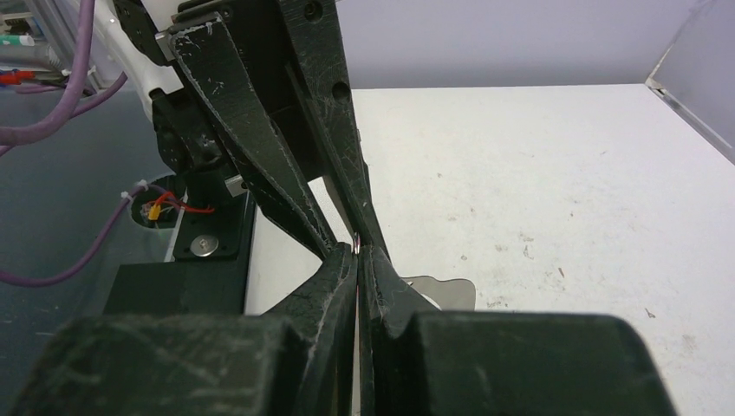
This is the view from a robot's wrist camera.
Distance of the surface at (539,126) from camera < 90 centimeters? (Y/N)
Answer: Y
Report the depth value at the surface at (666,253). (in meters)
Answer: About 0.447 meters from the camera.
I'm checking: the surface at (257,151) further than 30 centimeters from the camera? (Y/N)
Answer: N
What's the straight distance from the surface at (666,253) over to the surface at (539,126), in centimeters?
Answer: Straight line: 26.4 centimeters.
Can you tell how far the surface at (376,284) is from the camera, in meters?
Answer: I'd estimate 0.101 meters.
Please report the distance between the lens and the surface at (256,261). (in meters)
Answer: Depth: 0.418 meters.
